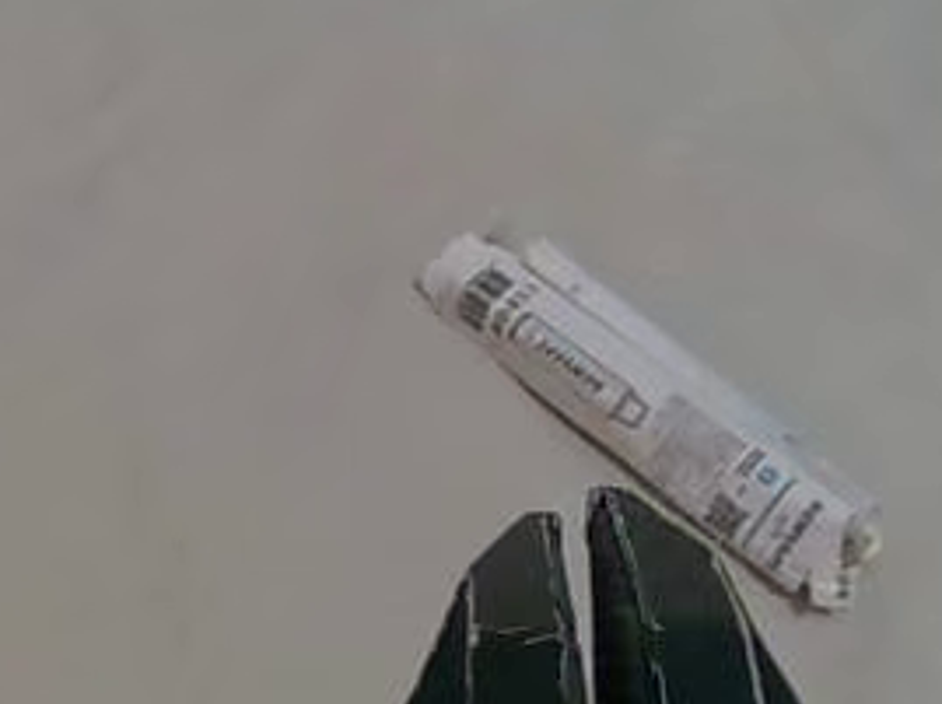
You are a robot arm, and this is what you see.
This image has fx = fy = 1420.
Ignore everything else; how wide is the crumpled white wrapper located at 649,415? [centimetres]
3.5 cm
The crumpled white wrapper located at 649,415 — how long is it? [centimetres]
14.7 cm
